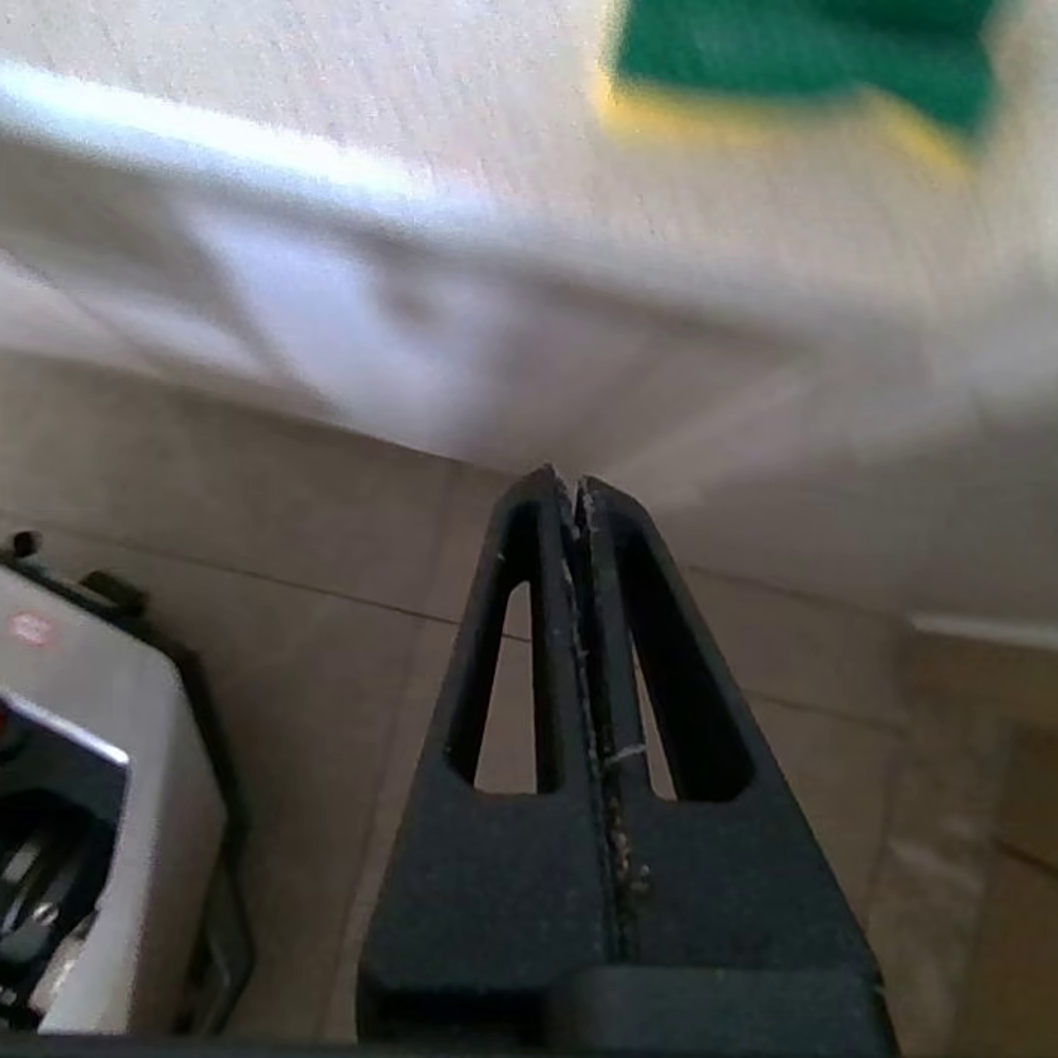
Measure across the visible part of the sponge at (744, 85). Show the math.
Physical span ≈ 10.6 cm
Opposite edges: (599, 85), (995, 85)
Span in pixels = 995 - 599 = 396 px
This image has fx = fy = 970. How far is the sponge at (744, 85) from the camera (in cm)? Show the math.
Distance from the camera = focal length × physical span / span in pixels = 970 × 10.6 / 396 = 26.0 cm
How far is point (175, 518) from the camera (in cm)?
104.4
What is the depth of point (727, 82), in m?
0.26
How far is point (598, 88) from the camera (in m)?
0.25
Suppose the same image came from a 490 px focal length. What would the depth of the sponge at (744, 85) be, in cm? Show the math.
Distance from the camera = focal length × physical span / span in pixels = 490 × 10.6 / 396 = 13.1 cm
